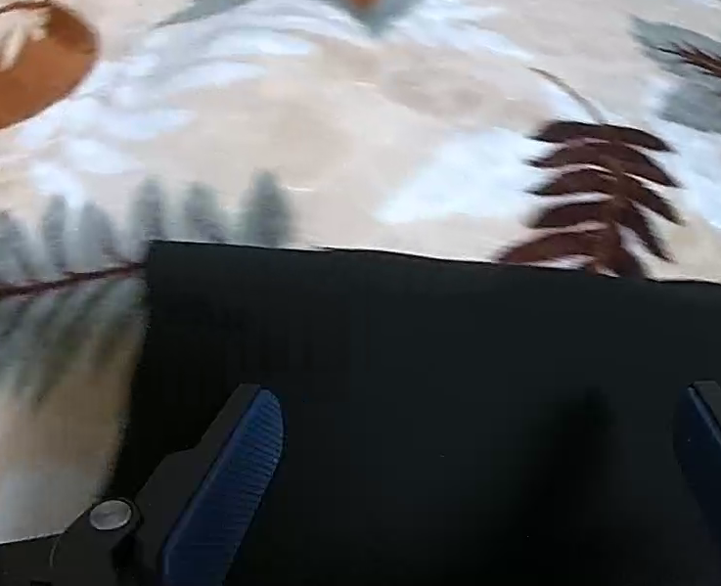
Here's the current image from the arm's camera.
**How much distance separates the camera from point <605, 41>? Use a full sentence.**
Point <605, 41> sits 26 centimeters from the camera.

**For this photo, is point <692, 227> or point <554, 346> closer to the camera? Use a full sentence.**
Of the two, point <692, 227> and point <554, 346>, the one nearest the camera is point <554, 346>.

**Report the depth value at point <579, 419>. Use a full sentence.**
Point <579, 419> appears at a camera distance of 14 centimeters.

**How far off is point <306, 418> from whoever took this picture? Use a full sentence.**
The range from the camera to point <306, 418> is 13 centimeters.

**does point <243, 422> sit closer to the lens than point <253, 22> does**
Yes

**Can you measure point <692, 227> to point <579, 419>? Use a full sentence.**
The estimated distance from point <579, 419> to point <692, 227> is 11 centimeters.

